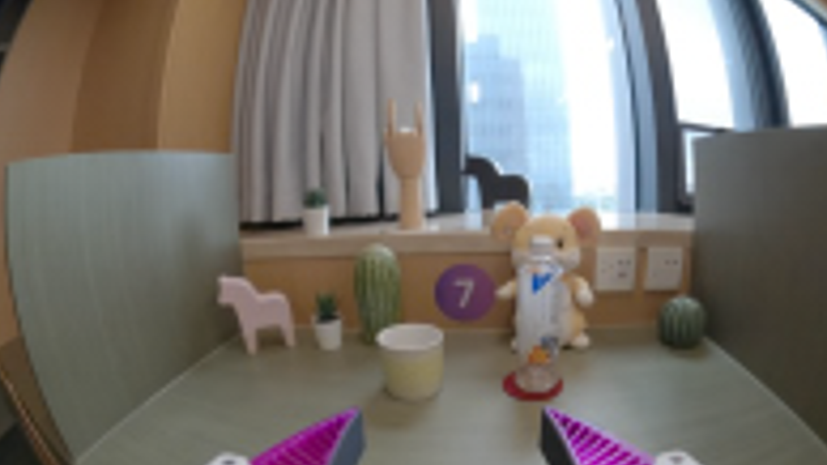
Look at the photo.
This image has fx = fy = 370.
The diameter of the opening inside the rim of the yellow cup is 0.083 meters.
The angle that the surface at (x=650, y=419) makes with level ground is 0°.
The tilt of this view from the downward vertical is 83°.
